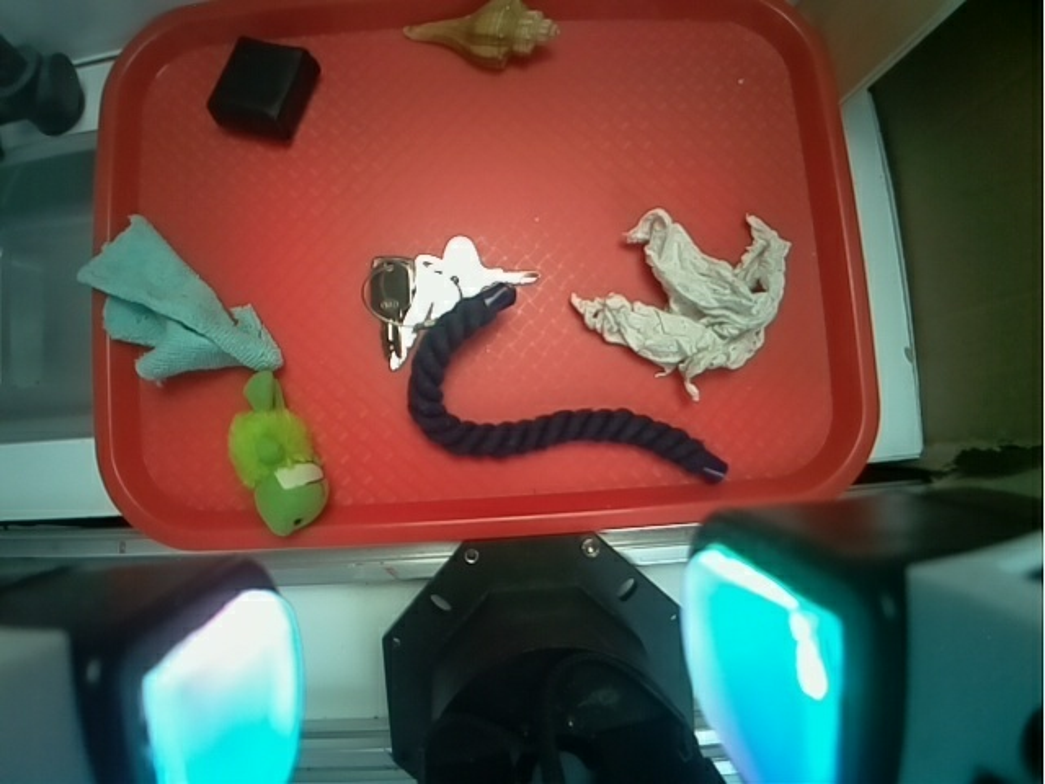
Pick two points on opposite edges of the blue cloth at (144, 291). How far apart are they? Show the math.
Actual span ≈ 8.4 cm
Opposite edges: (103, 250), (221, 368)
Apparent span = √((221 - 103)² + (368 - 250)²) = 167 px
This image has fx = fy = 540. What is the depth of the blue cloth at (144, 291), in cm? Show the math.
Depth = focal length × actual span / apparent span = 540 × 8.4 / 167 = 27.2 cm
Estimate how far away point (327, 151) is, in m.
0.280
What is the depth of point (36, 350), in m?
0.285
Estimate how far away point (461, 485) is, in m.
0.272
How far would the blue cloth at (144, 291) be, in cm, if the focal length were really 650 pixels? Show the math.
Depth = focal length × actual span / apparent span = 650 × 8.4 / 167 = 32.7 cm
